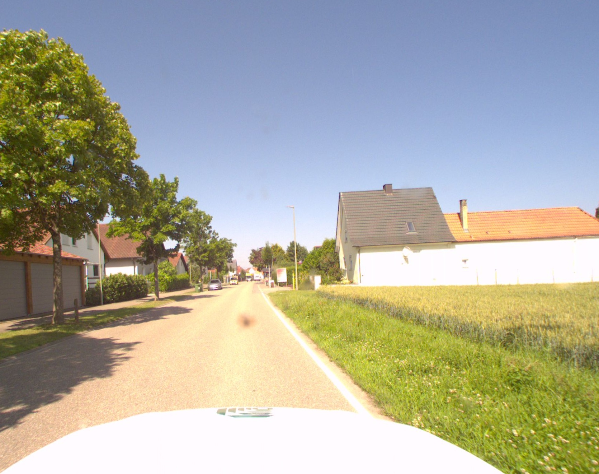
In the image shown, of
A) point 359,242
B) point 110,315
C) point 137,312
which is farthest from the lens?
point 359,242

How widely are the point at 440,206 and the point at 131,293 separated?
1205 inches

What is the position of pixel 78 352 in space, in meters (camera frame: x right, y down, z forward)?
(-4.89, 2.50, 6.78)

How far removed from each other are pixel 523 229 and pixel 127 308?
35.7 metres

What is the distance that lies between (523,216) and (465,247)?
285 inches

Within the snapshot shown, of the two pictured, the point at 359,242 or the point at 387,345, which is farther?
the point at 359,242

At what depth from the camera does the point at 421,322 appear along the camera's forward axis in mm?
9733

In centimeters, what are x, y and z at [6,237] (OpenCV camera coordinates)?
(-1169, -8, 1222)

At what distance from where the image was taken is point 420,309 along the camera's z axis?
9.82m

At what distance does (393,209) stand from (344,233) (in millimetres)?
5352

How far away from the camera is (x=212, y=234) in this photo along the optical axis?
4933 centimetres

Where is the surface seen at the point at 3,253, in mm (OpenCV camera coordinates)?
(-11616, 543, 11910)

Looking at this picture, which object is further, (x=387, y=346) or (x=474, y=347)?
(x=387, y=346)

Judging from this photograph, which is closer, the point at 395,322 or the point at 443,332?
the point at 443,332

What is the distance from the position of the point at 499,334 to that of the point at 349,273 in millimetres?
30125

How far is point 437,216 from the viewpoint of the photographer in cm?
3695

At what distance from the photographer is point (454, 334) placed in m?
8.40

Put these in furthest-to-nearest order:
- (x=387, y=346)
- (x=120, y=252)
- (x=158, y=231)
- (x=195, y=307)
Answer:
(x=120, y=252), (x=158, y=231), (x=195, y=307), (x=387, y=346)

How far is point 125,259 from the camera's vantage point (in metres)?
40.3

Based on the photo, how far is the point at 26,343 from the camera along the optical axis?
26.1ft

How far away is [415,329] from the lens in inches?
334

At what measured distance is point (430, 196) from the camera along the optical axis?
3861cm

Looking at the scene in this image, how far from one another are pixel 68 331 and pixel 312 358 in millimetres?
8325
